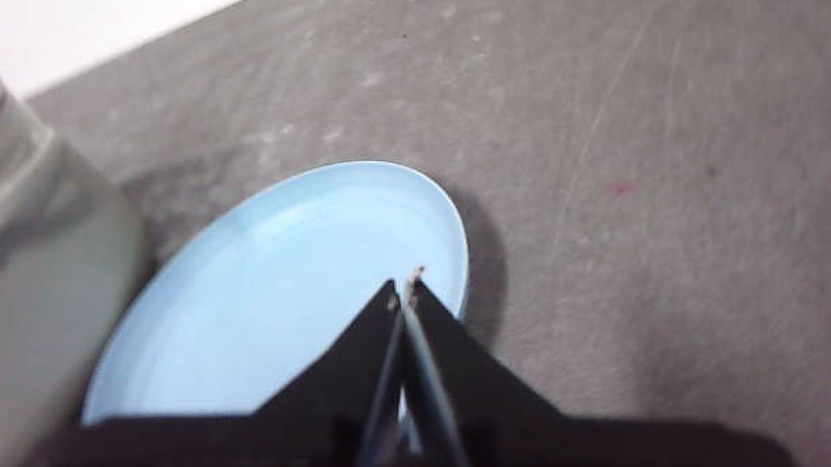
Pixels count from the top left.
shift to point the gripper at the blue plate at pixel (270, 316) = Left: 6.8 cm / down: 11.0 cm.
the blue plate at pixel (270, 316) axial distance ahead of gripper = 15.6 cm.
